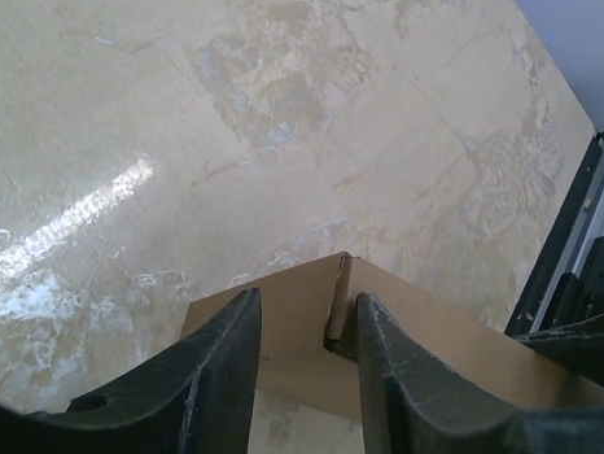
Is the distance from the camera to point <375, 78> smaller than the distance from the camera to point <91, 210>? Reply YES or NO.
NO
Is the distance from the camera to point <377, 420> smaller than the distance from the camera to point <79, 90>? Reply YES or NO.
YES
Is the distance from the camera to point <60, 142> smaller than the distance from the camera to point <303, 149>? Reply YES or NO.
YES
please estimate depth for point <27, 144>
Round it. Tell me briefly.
The range from the camera to point <27, 144> is 24 centimeters.
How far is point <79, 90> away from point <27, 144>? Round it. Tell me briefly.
A straight line from point <79, 90> to point <27, 144> would be 4 centimeters long.
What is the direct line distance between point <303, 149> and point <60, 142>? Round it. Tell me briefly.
Going straight from point <303, 149> to point <60, 142> covers 14 centimeters.
